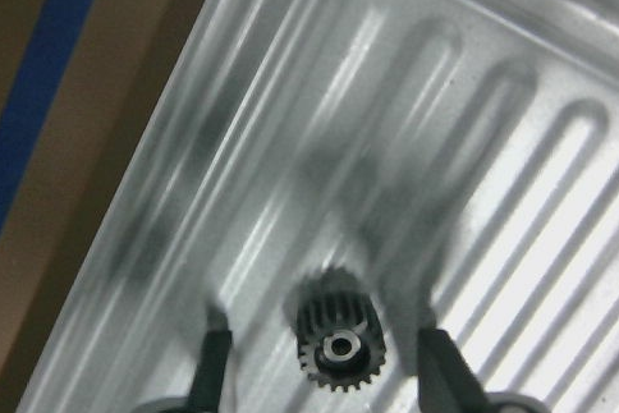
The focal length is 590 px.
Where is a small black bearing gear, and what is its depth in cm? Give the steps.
Position in the image: (339, 334)
Edges: (337, 290), (344, 391)
Size in the image = √((344 - 337)² + (391 - 290)²) = 101 px
True size ≈ 2.4 cm
Distance = focal length × true size / size in the image = 590 × 2.4 / 101 = 14.0 cm
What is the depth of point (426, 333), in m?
0.152
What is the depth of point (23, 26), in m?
0.138
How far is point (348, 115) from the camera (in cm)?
14.1
